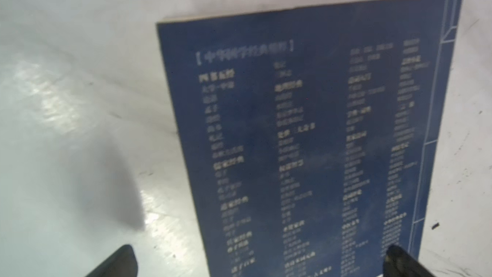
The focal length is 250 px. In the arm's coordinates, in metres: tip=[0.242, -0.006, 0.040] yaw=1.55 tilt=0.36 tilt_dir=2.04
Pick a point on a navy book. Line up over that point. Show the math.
Navy book: at (309, 92)
Spot straight below the gripper: (252, 241)
Error right in the picture ~ 0.023 m
Error up in the picture ~ 0.058 m
Picture right, in the arm's axes = (cos(yaw), sin(yaw)) = (cos(1.55), sin(1.55)) = (0.021, 1.000)
Picture up, in the arm's axes = (-sin(yaw), cos(yaw)) = (-1.000, 0.021)
Move = error right * picture right + error up * picture up = 0.023 * (0.021, 1.000) + 0.058 * (-1.000, 0.021) = (-0.058, 0.024) m
Goal = tip + move = (0.242, -0.006) + (-0.058, 0.024) = (0.184, 0.018) m
Distance to move = sqrt((-0.058)**2 + 0.024**2) = 0.063 m
Lined up to begin with (within 0.02 m)? 0.063 >= 0.02, so no
